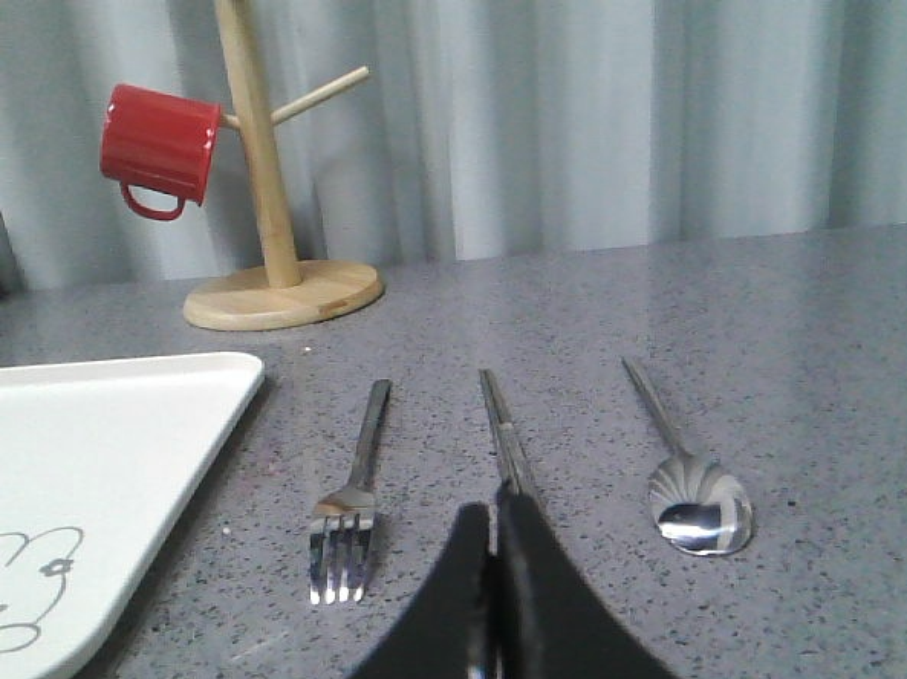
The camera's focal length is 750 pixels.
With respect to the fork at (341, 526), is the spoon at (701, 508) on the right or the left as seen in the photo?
right

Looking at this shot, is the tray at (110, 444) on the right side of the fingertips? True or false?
false

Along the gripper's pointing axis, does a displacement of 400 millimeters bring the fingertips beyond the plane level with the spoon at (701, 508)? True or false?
true

